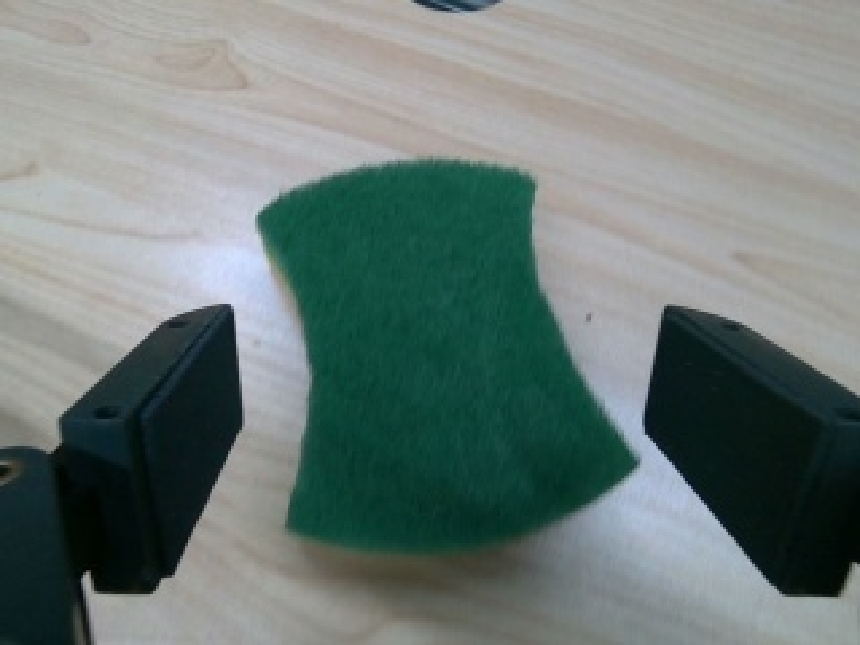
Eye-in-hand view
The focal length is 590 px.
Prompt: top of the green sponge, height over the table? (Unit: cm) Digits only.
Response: 3.0

